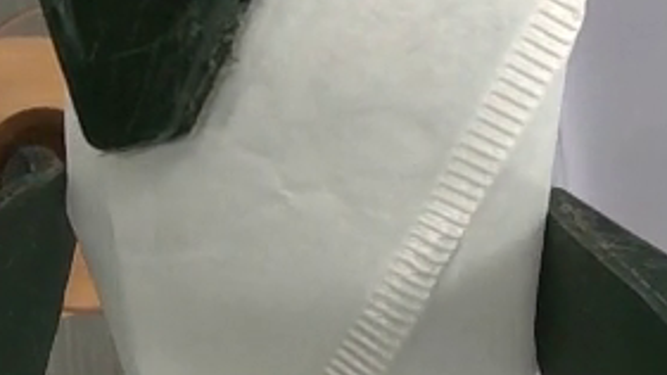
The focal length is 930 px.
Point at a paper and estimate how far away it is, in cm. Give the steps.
Position in the image: (314, 267)
Endpoints: (68, 184), (537, 259)
Size in the image = sqrt((537 - 68)^2 + (259 - 184)^2) = 475 px
Physical size: about 6.7 cm
Distance = focal length * physical size / size in the image = 930 * 6.7 / 475 = 13.1 cm
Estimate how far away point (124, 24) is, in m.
0.118
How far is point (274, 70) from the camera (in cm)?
12.1
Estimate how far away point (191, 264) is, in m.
0.129
